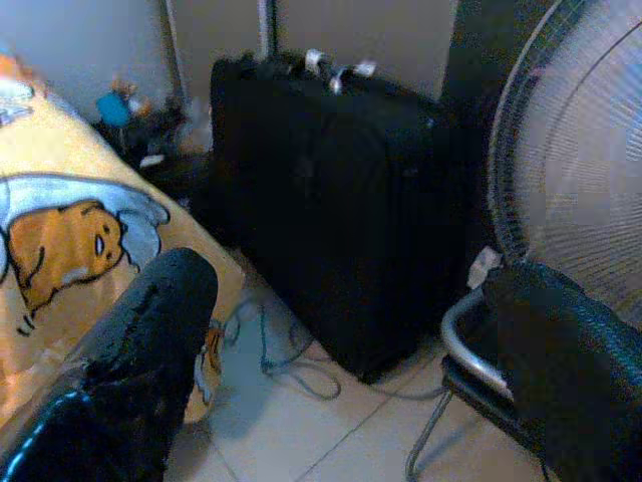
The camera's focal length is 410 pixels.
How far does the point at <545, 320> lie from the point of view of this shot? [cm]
7.8 cm
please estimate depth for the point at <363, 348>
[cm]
87.2 cm
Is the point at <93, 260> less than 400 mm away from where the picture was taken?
no
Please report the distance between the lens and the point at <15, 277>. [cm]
51.0 cm
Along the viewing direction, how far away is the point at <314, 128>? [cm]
75.0 cm
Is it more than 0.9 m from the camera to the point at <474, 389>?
no
